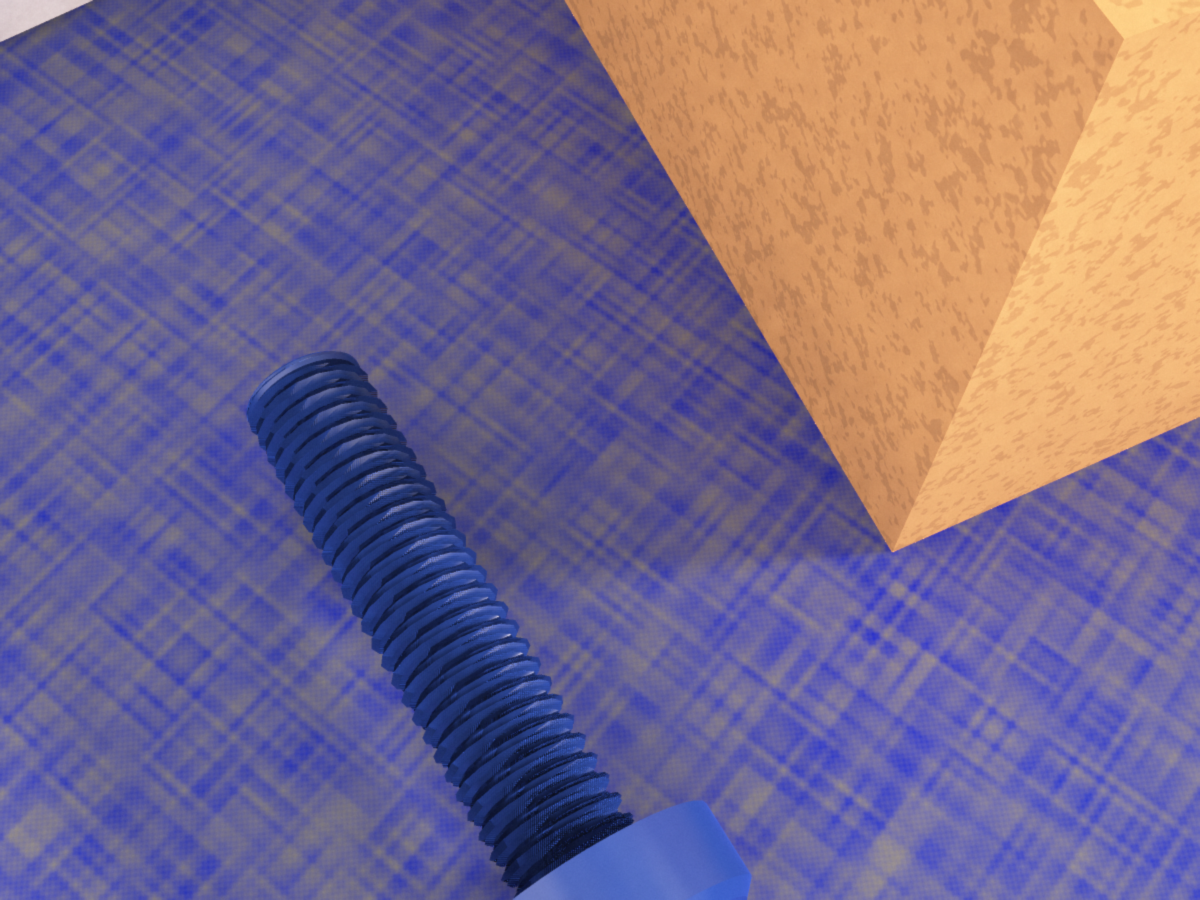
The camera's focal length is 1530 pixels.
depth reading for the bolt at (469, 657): 21.1 centimeters
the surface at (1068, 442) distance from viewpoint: 23.9 centimeters
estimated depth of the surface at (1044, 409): 22.0 centimeters
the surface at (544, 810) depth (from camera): 20.0 centimeters
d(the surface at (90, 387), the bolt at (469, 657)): 9.3 centimeters
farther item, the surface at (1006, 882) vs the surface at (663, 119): The surface at (663, 119)
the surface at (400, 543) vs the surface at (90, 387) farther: The surface at (90, 387)
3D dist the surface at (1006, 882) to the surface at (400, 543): 10.1 centimeters
